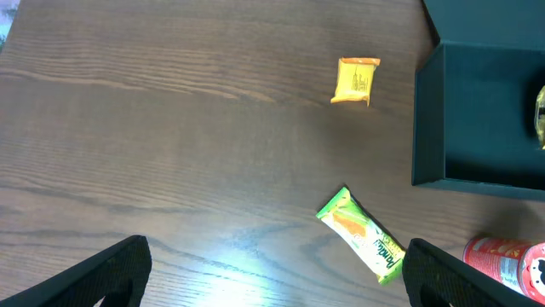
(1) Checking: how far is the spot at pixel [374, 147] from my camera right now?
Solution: The depth is 41.3 centimetres.
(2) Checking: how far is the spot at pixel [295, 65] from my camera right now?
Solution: The depth is 45.1 centimetres.
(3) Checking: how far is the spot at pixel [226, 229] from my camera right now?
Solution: The depth is 40.3 centimetres.
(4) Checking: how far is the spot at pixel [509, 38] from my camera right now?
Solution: The depth is 42.7 centimetres.
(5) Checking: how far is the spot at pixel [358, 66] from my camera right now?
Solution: The depth is 41.6 centimetres.
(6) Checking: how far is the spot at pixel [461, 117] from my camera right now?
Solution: The depth is 41.1 centimetres.
